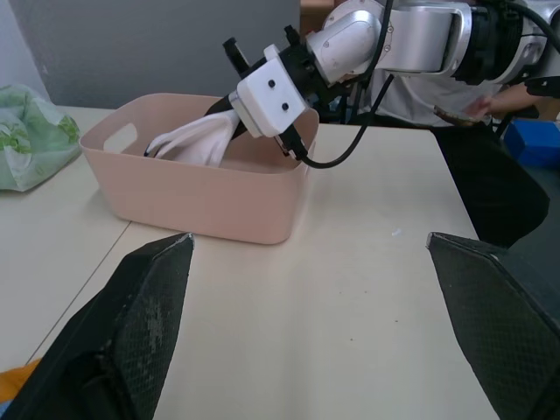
Of the two, the point at (x=465, y=244) and the point at (x=247, y=280), the one nearest the camera is the point at (x=465, y=244).
From the lens, the point at (x=192, y=145) is about 33.0 cm away.
The image puts the point at (x=449, y=216) at a depth of 41.3 cm.
By my estimate, the point at (x=361, y=21) is 25.7 cm from the camera.
